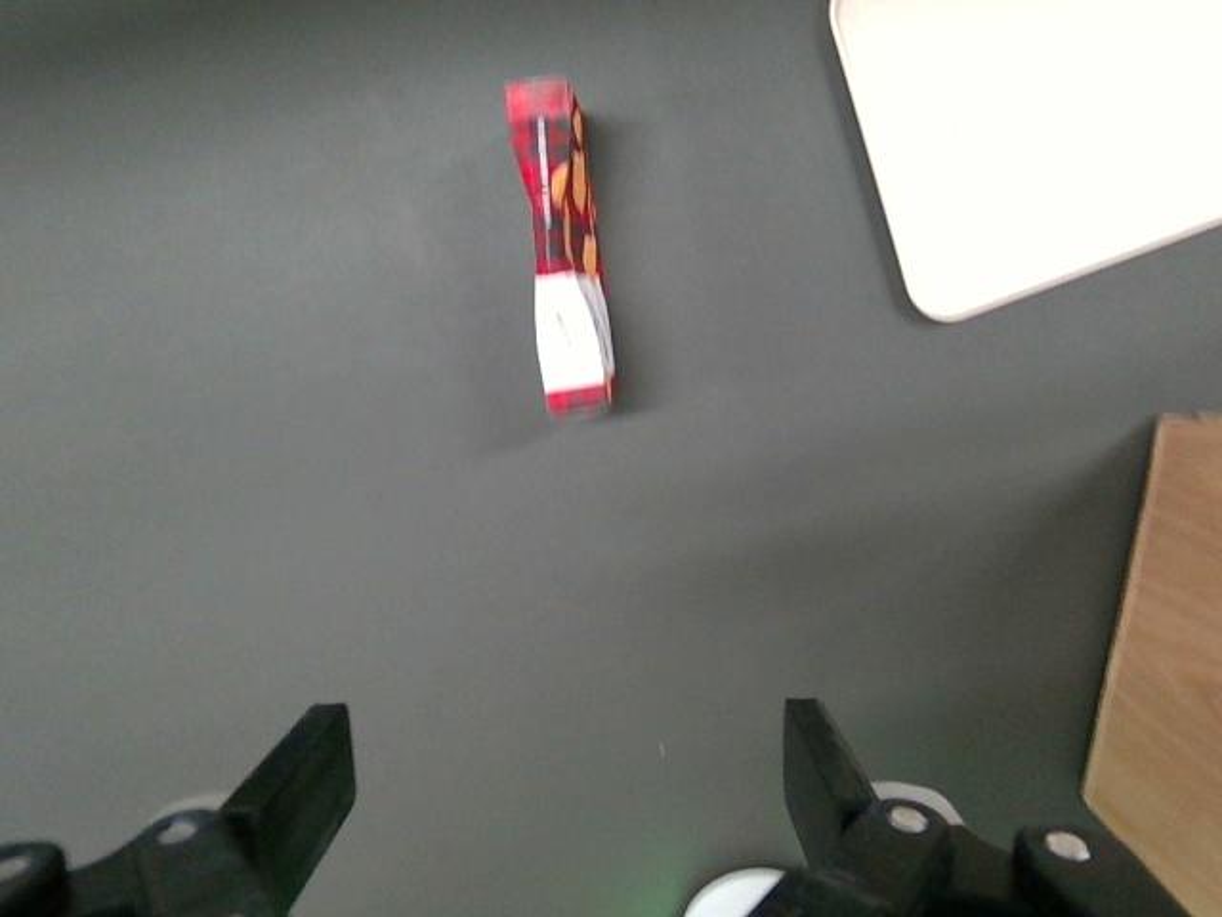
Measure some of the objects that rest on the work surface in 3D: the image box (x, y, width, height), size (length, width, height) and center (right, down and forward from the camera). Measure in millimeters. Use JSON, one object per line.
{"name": "red plaid snack packet", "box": [506, 76, 109, 340], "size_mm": [210, 47, 100], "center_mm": [-31, -144, 527]}

